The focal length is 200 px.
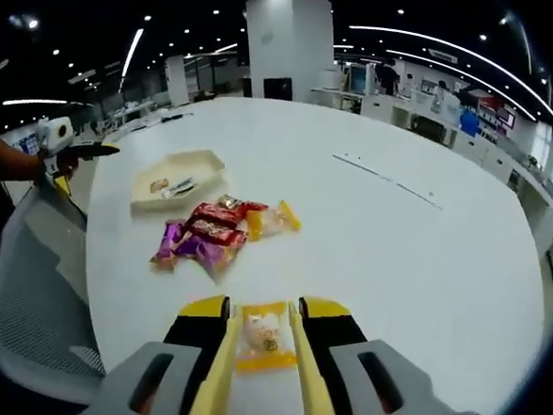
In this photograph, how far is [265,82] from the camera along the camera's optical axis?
2.46 m

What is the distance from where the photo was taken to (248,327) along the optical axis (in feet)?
0.51

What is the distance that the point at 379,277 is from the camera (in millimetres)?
207

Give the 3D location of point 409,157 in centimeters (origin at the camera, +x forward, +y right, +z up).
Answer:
(49.6, 40.8, 15.3)

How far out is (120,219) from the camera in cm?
30.0

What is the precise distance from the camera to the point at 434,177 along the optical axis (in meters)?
0.41

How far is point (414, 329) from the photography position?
0.15 metres

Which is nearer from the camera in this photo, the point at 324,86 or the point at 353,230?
the point at 353,230

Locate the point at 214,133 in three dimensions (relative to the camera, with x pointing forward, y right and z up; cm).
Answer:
(66.8, -22.3, 27.4)

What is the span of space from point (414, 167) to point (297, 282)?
0.47 m

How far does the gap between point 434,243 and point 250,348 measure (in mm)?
297

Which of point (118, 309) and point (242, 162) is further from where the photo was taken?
point (242, 162)

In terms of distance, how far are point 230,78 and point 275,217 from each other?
659.6cm

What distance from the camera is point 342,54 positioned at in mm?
4631

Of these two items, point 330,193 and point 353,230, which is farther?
point 330,193

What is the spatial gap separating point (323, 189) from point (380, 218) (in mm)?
116

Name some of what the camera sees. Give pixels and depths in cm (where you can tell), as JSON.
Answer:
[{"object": "white table", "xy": [393, 252], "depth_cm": 23.4}, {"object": "small yellow wrapped snack", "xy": [266, 336], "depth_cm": 14.5}, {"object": "grey mesh chair", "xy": [35, 300]}]

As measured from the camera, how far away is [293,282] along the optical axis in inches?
8.27
